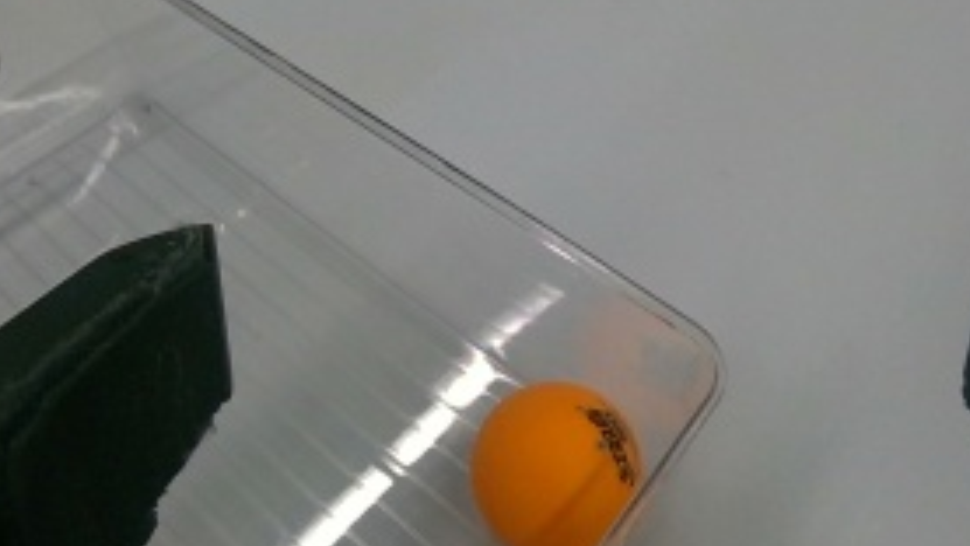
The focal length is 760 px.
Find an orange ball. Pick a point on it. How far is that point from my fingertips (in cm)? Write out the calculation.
Where the fingertips would meet: at (593, 253), depth ≈ 11.4 cm
Orange ball: at (558, 460), depth ≈ 17.2 cm
Ahead = object depth - fingertip depth = 17.2 - 11.4 = 5.8 cm
Right of the fingertips ≈ -0.3 cm
Down from the fingertips ≈ 5.1 cm
Total distance = √(ahead² + right² + down²) = √(5.8² + (-0.3)² + 5.1²) = 7.7 cm
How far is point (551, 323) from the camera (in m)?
0.24
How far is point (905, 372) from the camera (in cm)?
22.4
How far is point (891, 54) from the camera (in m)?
0.31
